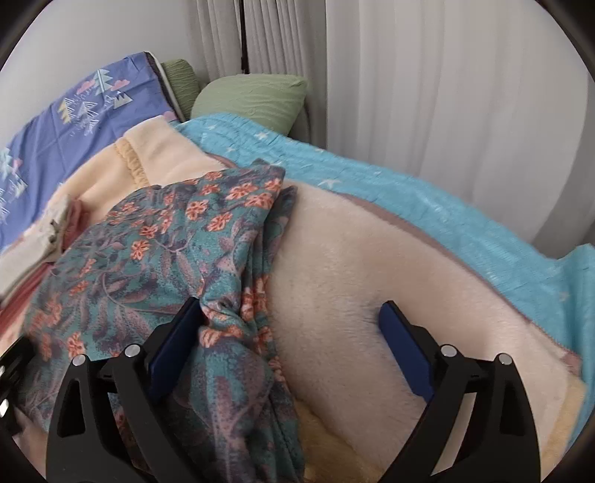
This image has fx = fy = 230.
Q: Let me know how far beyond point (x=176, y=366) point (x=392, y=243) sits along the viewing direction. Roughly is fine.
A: Approximately 38 millimeters.
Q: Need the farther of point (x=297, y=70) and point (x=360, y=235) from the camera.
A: Point (x=297, y=70).
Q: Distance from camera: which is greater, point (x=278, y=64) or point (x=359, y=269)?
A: Point (x=278, y=64).
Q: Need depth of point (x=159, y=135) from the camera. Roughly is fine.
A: Approximately 384 millimeters.
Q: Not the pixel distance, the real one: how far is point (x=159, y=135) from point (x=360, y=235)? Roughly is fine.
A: Approximately 479 millimeters.
